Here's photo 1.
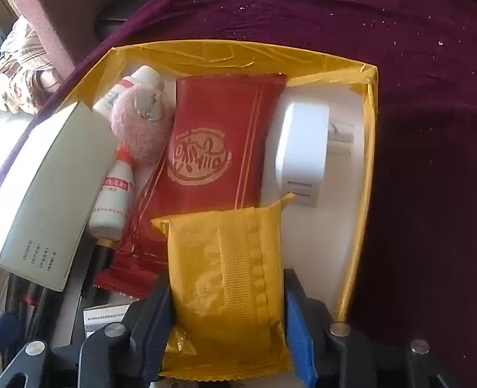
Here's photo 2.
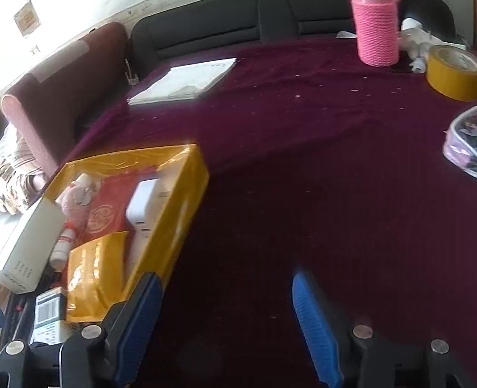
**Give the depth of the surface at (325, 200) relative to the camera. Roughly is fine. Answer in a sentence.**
The surface at (325, 200) lies at roughly 25 cm from the camera.

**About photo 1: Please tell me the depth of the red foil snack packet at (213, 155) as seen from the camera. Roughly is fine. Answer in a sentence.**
The z-distance from the camera to the red foil snack packet at (213, 155) is 15 cm.

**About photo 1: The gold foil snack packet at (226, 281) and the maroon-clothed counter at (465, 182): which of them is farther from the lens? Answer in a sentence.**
Between the gold foil snack packet at (226, 281) and the maroon-clothed counter at (465, 182), the greater distance from the camera belongs to the maroon-clothed counter.

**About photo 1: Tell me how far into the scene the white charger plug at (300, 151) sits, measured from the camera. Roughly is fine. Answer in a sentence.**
The white charger plug at (300, 151) appears at a camera distance of 13 cm.

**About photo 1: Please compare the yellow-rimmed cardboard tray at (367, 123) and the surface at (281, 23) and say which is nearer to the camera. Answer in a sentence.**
From the camera's viewpoint, the closer of the yellow-rimmed cardboard tray at (367, 123) and the surface at (281, 23) is the yellow-rimmed cardboard tray at (367, 123).

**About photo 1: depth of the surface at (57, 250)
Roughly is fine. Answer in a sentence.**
The distance from the camera to the surface at (57, 250) is 12 cm.

